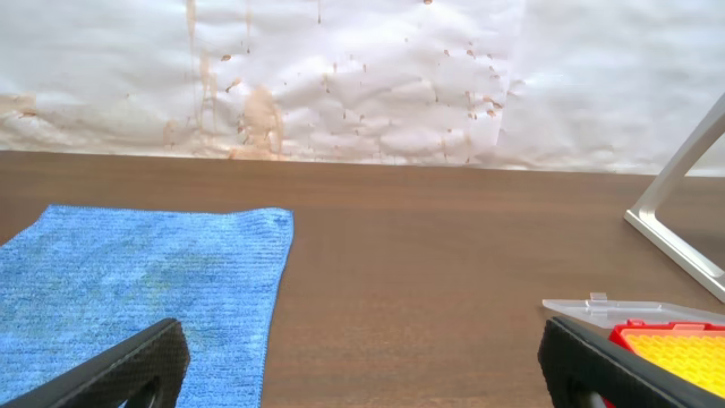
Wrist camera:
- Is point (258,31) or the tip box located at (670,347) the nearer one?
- It's the tip box located at (670,347).
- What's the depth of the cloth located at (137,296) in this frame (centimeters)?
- The depth is 32.8 cm.
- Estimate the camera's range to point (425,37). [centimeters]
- Roughly 54.4 cm.
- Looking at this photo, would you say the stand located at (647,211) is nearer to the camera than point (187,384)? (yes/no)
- No
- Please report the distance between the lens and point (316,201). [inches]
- Depth: 19.7 in.
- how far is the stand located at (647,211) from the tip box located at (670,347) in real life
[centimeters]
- I'd say 31.3 cm.
